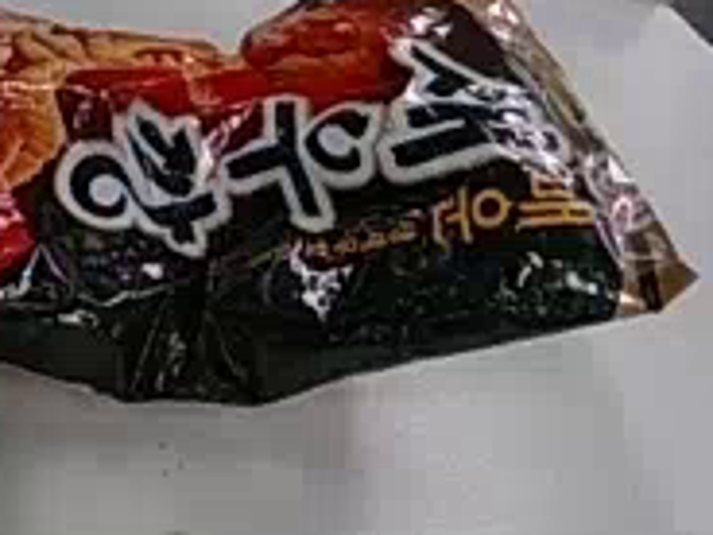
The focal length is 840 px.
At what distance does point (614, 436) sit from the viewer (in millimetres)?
275

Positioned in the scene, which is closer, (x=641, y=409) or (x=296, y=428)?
(x=296, y=428)

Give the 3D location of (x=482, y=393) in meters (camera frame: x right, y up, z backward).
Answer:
(0.038, -0.039, -0.269)

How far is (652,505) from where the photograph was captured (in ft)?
0.852

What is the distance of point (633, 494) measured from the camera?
26.1 centimetres

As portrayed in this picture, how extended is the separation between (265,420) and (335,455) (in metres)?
0.021

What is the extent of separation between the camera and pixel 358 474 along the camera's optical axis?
22.9 centimetres

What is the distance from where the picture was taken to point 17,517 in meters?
0.183

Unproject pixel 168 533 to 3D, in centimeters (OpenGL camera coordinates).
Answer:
(-4.5, -6.4, -19.5)

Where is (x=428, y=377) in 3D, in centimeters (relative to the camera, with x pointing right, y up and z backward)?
(2.1, -3.4, -26.5)

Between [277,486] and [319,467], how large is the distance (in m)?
0.014

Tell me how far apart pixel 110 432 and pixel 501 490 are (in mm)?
111

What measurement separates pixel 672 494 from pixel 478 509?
0.068 meters

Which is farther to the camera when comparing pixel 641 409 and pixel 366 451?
pixel 641 409

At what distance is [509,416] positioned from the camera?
26.6 cm

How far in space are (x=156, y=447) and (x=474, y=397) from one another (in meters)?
0.103

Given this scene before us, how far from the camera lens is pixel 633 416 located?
11.25 inches

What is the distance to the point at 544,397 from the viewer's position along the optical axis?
0.278 meters

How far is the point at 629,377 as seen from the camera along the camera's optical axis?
299 millimetres

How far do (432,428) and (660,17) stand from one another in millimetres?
406
